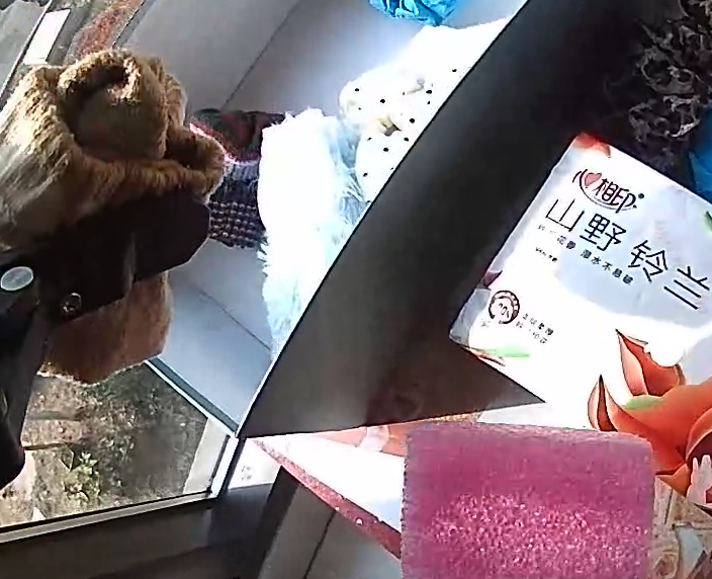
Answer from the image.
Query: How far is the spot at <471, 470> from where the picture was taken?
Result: I'd say 102mm.
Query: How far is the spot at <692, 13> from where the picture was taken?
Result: I'd say 217mm.
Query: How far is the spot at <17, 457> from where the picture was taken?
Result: I'd say 89mm.
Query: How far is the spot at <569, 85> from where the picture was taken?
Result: I'd say 243mm.
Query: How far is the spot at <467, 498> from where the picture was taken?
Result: I'd say 101mm.
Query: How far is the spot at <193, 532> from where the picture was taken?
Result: I'd say 676mm.
